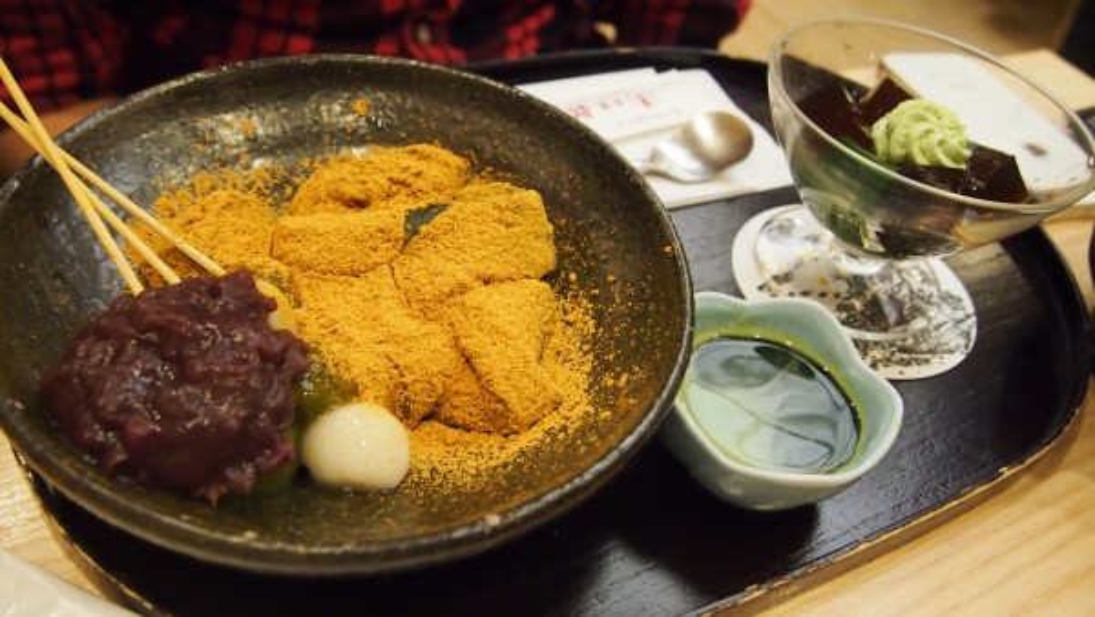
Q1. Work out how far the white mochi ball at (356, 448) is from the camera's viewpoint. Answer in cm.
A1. 34.8

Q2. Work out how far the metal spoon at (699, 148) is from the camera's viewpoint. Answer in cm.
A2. 50.6

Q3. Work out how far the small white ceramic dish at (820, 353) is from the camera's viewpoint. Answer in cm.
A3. 40.8

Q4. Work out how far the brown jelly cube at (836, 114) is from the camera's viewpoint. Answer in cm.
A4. 44.8

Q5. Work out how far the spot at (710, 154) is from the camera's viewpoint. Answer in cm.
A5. 50.4

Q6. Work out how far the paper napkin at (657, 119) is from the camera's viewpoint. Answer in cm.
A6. 52.1

